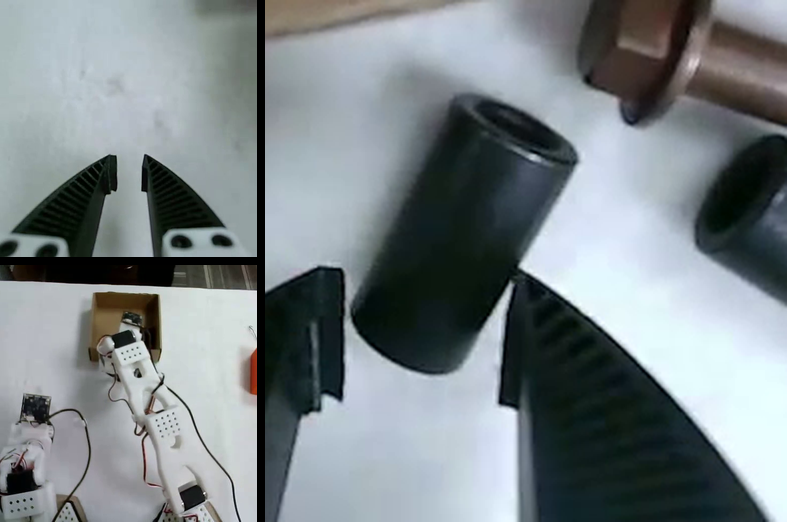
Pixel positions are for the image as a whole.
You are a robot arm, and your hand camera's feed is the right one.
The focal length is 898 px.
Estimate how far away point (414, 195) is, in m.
0.123
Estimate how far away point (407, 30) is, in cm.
12.3
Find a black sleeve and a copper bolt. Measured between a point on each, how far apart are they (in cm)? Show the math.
Black sleeve: pixel (462, 231), depth ≈ 11.7 cm
Copper bolt: pixel (783, 85), depth ≈ 10.8 cm
Offset in the image plane ≈ 4.2 cm
Depth offset = 11.7 - 10.8 = 0.9 cm
Distance = √(offset in the image plane² + depth offset²) = √(4.2² + 0.9²) = 4.3 cm
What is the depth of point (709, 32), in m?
0.108
